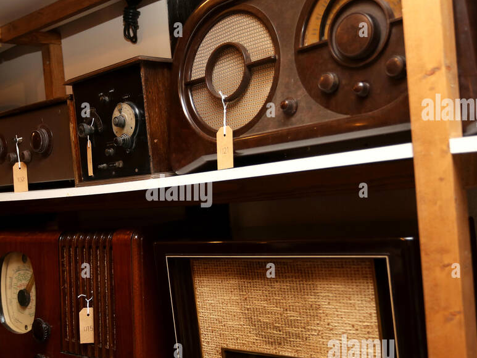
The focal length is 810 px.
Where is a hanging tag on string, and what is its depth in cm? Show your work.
Location: (224, 141)
Endpoints: (219, 91), (226, 168)
Size in the image = sqrt((226 - 219)^2 + (168 - 91)^2) = 77 px
True size: about 13.1 cm
Distance from the camera = focal length * true size / size in the image = 810 * 13.1 / 77 = 137.8 cm
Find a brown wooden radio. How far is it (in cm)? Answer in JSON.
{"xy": [58, 326], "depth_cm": 172.9}
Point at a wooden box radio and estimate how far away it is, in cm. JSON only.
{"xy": [300, 347], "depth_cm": 131.6}
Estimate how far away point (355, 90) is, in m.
1.213
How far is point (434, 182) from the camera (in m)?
1.108
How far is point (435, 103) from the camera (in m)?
1.103
